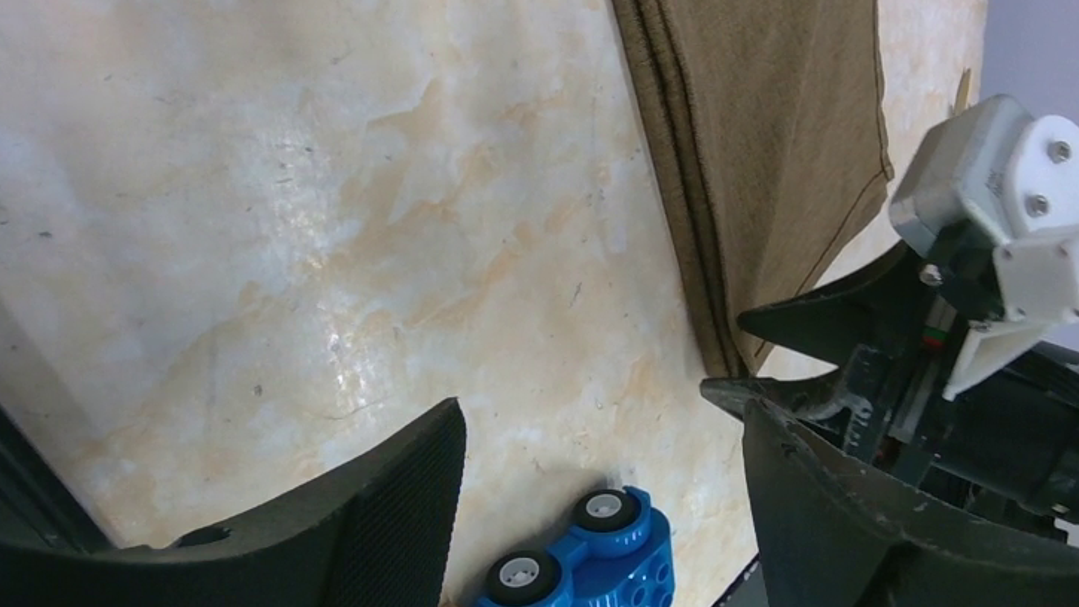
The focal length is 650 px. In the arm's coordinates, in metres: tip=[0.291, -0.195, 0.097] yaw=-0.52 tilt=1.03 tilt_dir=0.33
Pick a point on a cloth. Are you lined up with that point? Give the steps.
Cloth: pixel (749, 49)
Spot straight below the gripper: (410, 364)
Error right in the picture ≈ 0.184 m
Error up in the picture ≈ 0.129 m
Picture right, in the arm's axes = (cos(yaw), sin(yaw)) = (cos(-0.52), sin(-0.52)) = (0.868, -0.497)
Picture up, in the arm's axes = (-sin(yaw), cos(yaw)) = (0.497, 0.868)
Move = error right * picture right + error up * picture up = 0.184 * (0.868, -0.497) + 0.129 * (0.497, 0.868) = (0.224, 0.021) m
Goal = tip + move = (0.291, -0.195) + (0.224, 0.021) = (0.515, -0.174) m
Length of the move = sqrt(0.224^2 + 0.021^2) = 0.225 m
Lined up (within 0.02 m)? 0.225 >= 0.02, so no
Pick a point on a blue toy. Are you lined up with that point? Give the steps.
Blue toy: pixel (573, 600)
Spot straight below the gripper: (410, 364)
Error right in the picture ≈ 0.051 m
Error up in the picture ≈ -0.095 m
Picture right, in the arm's axes = (cos(yaw), sin(yaw)) = (cos(-0.52), sin(-0.52)) = (0.868, -0.497)
Picture up, in the arm's axes = (-sin(yaw), cos(yaw)) = (0.497, 0.868)
Move = error right * picture right + error up * picture up = 0.051 * (0.868, -0.497) + (-0.095) * (0.497, 0.868) = (-0.003, -0.108) m
Goal = tip + move = (0.291, -0.195) + (-0.003, -0.108) = (0.288, -0.303) m
Length of the move = sqrt((-0.003)^2 + (-0.108)^2) = 0.108 m
Lined up (within 0.02 m)? 0.108 >= 0.02, so no
